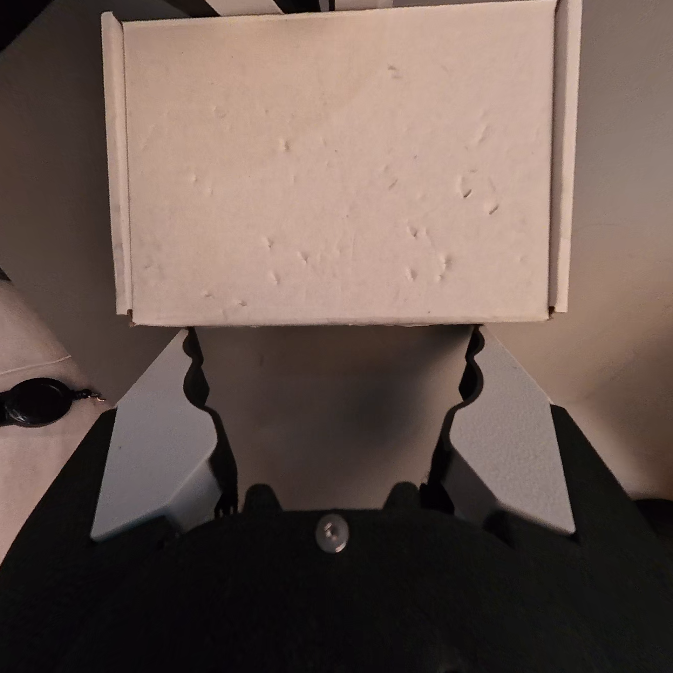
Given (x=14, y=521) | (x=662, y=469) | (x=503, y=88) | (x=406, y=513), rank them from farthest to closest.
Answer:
(x=14, y=521) → (x=662, y=469) → (x=503, y=88) → (x=406, y=513)

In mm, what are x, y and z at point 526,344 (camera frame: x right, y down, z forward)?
(100, 4, 148)

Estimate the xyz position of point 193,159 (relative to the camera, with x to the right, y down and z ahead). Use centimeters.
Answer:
(-4.9, -6.1, 9.7)

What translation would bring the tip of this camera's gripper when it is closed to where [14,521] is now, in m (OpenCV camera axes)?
(-0.191, 0.124, 0.015)

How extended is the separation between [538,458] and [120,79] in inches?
6.73

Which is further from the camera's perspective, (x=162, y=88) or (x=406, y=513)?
(x=162, y=88)

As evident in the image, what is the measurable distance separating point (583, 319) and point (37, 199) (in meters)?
0.299

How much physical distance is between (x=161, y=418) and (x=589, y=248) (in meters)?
0.201

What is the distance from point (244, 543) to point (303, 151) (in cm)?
11.0

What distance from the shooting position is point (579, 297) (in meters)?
0.146

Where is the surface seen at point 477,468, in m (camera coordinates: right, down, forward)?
(0.032, 0.030, 0.064)

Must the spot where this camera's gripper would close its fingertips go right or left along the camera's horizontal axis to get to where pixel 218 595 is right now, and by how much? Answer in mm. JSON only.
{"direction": "left", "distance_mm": 16}

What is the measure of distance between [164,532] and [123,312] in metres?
0.077

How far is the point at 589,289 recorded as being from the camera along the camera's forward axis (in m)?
0.145

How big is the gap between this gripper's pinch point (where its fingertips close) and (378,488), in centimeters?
9.9

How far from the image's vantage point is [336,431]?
15.4 cm

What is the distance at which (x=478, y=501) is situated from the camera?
0.062 metres

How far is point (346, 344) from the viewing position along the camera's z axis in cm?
15.2

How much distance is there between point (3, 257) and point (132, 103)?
0.440 feet

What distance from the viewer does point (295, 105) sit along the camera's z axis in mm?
96

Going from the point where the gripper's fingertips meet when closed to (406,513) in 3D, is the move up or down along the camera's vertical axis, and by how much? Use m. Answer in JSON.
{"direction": "down", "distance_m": 0.046}

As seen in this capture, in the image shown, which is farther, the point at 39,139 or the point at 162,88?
the point at 39,139

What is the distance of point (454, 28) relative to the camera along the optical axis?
0.303 feet

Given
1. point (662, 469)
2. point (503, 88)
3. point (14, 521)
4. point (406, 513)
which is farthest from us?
point (14, 521)

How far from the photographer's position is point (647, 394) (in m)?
0.146

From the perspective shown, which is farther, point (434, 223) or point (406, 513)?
point (434, 223)

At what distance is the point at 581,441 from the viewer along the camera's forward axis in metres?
0.071
